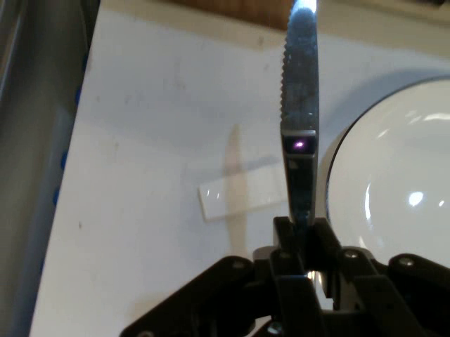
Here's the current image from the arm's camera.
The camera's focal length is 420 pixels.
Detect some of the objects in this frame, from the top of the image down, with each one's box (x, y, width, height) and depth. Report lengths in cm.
white plate: [328, 79, 122, 187], 34.8 cm
white rectangular block: [199, 164, 89, 57], 35.4 cm

